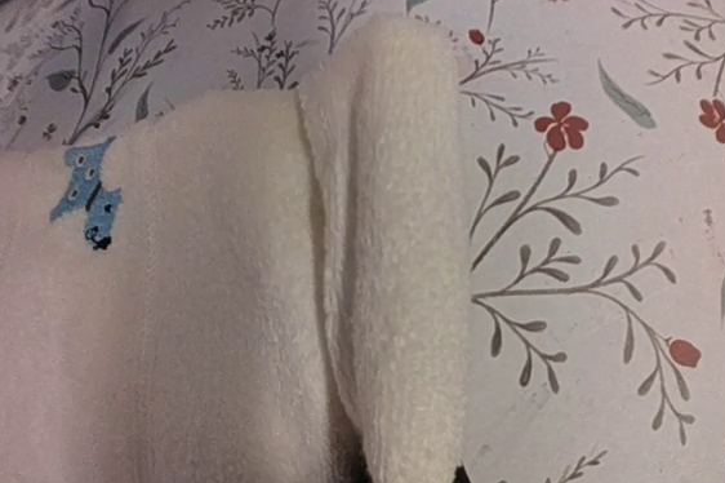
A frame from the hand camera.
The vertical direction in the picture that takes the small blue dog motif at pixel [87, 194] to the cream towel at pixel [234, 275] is down.
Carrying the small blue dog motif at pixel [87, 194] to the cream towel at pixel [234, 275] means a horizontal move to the right in the frame.
